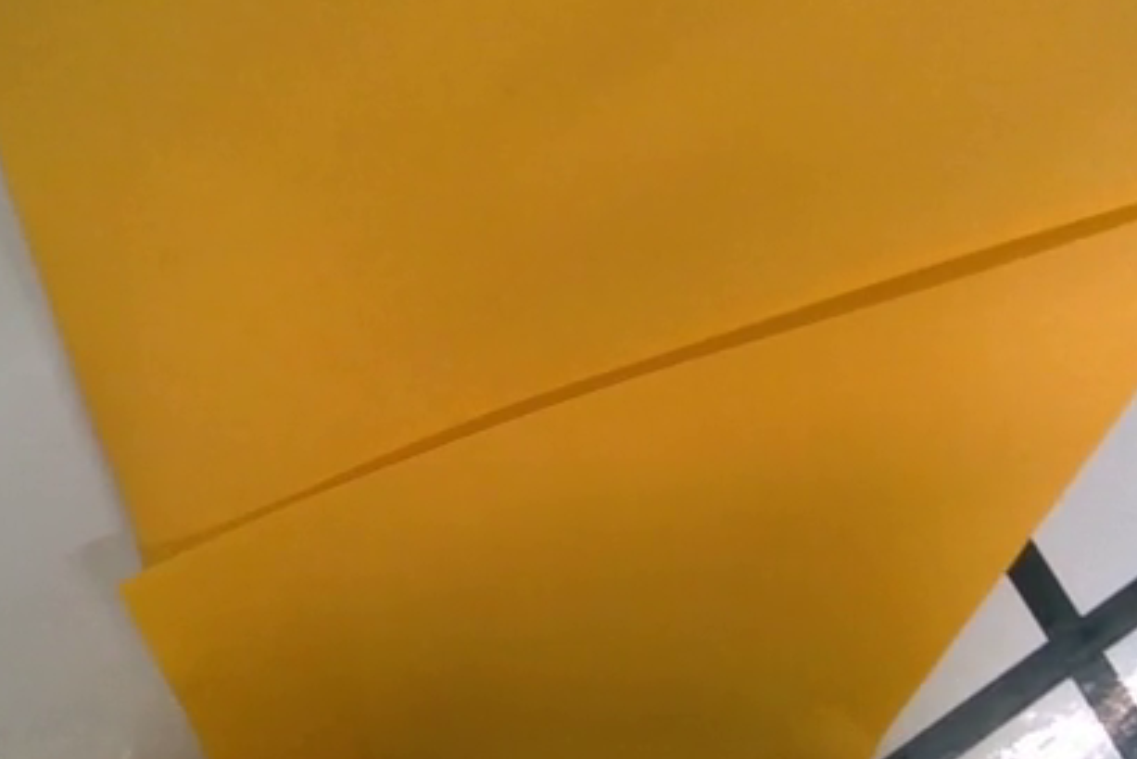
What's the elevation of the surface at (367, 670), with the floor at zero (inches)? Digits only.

0.0

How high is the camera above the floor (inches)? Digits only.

3.9

